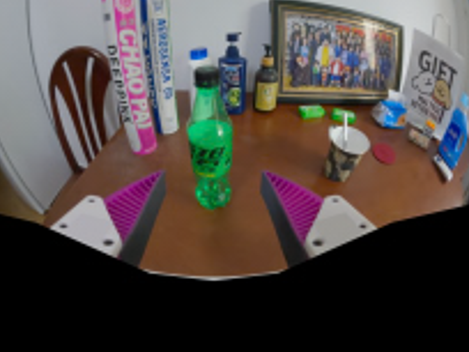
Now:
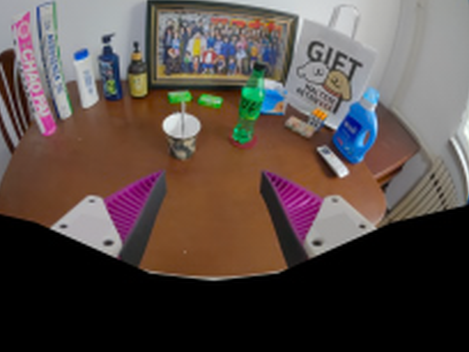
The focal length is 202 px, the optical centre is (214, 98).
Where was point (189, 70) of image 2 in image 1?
[317, 82]
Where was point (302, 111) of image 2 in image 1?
[414, 124]
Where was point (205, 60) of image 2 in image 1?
[333, 71]
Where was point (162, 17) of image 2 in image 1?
[288, 20]
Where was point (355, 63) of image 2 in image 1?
[452, 71]
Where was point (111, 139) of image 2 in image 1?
[247, 161]
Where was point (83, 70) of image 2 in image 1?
hidden
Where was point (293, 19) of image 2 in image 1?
[399, 29]
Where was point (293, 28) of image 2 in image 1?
[400, 39]
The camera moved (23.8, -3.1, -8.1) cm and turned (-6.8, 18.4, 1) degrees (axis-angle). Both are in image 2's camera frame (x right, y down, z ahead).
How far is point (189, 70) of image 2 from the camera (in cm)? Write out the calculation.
Same point in image 1: (317, 82)
Lens distortion: too large to triangulate
Estimated depth: about 78.8 cm
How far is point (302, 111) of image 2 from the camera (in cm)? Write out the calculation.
Same point in image 1: (414, 124)
Lens distortion: too large to triangulate
Estimated depth: about 76.3 cm
